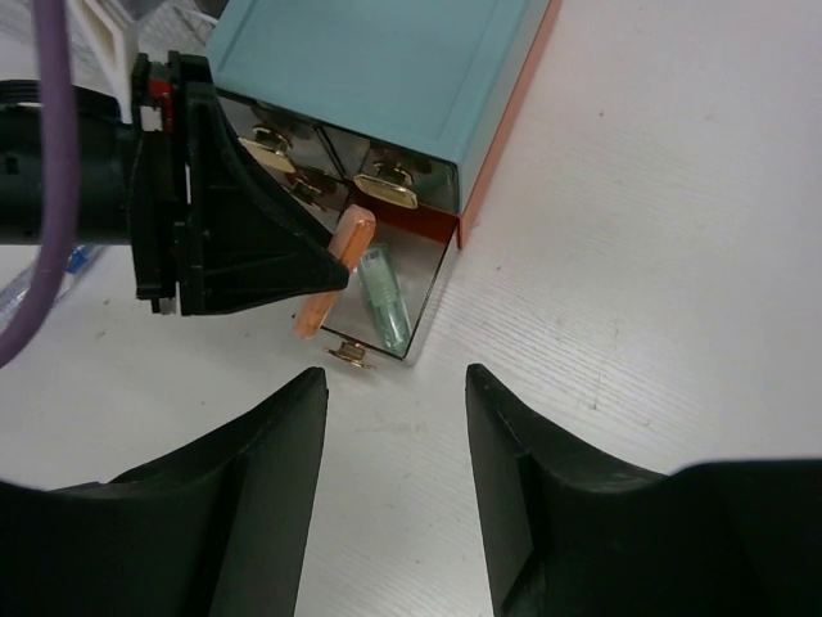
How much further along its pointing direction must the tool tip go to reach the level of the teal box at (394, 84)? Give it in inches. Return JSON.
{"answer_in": 7.2}
